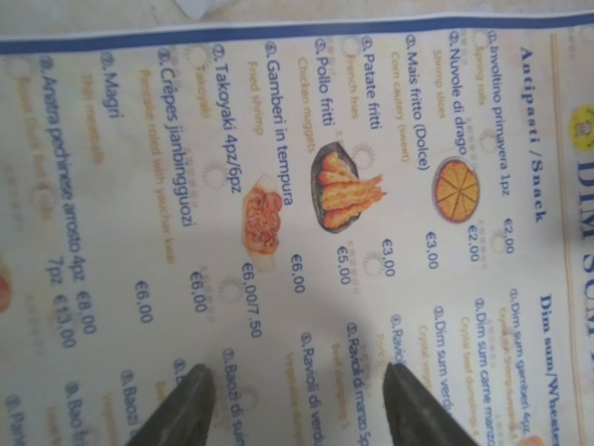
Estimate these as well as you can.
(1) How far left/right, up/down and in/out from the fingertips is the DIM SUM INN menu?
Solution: 0.1 cm right, then 5.0 cm up, then 2.1 cm forward
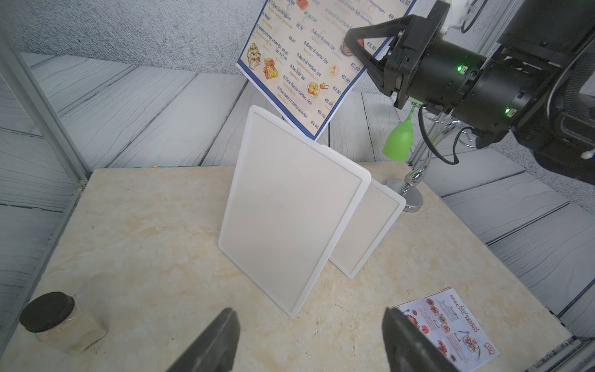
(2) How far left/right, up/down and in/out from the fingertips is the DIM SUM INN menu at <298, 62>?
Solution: 0.8 cm left, then 11.3 cm up, then 26.9 cm forward
